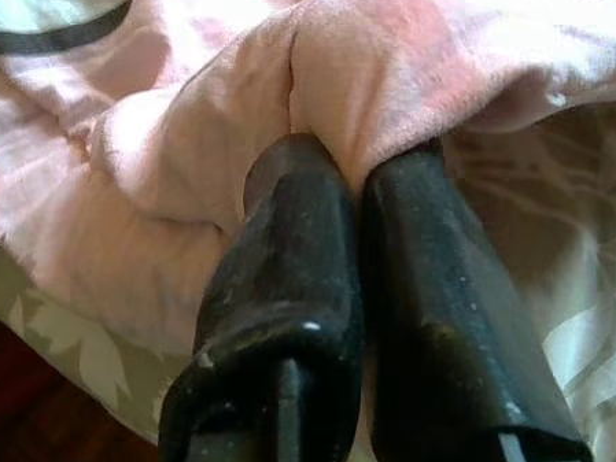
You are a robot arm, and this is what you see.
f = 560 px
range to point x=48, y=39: 22.5 centimeters
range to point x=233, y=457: 6.5 centimeters
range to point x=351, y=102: 7.5 centimeters
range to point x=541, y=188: 19.2 centimeters
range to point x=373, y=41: 7.6 centimeters
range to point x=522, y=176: 19.5 centimeters
